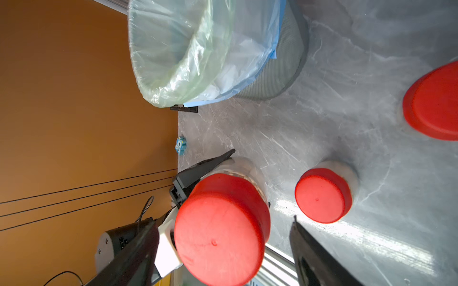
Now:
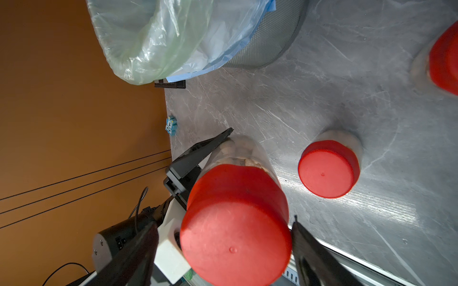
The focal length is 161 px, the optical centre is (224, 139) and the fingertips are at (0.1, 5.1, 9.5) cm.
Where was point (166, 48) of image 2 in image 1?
[188, 82]
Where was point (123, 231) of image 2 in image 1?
[126, 233]
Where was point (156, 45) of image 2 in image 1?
[181, 80]
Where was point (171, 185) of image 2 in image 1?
[175, 194]
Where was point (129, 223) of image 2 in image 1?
[134, 228]
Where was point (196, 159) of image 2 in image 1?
[200, 172]
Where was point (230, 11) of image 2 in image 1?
[239, 58]
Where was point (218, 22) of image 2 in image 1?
[230, 65]
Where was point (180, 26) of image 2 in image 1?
[201, 68]
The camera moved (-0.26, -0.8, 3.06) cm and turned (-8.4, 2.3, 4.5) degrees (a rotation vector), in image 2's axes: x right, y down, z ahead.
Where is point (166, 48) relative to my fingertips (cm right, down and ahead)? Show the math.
Match in image 1: (188, 82)
Lens distortion: small
Without the rotation = (188, 82) rotated by (8.4, -2.3, -4.5) degrees = (173, 57)
Disparity in y = 57 − 48 = 9 px, too small to triangulate
Depth ≈ 14.6 cm
Right of the camera ≈ -5.2 cm
Down from the camera ≈ -7.8 cm
Offset = (right, down, depth) − fingertips = (-5.2, -7.8, 14.6) − (0.1, 5.1, 9.5) = (-5.3, -12.9, 5.1) cm
Would closing now pinch that exact spot? no
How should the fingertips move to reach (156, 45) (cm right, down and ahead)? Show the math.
Match in image 1: (181, 80)
Lens distortion: small, but non-square pixels can throw off triangulation
Depth ≈ 14.3 cm
Right of the camera ≈ -6.1 cm
Down from the camera ≈ -7.8 cm
Offset = (right, down, depth) − fingertips = (-6.1, -7.8, 14.3) − (0.1, 5.1, 9.5) = (-6.2, -12.9, 4.8) cm
Would closing now pinch that exact spot? no
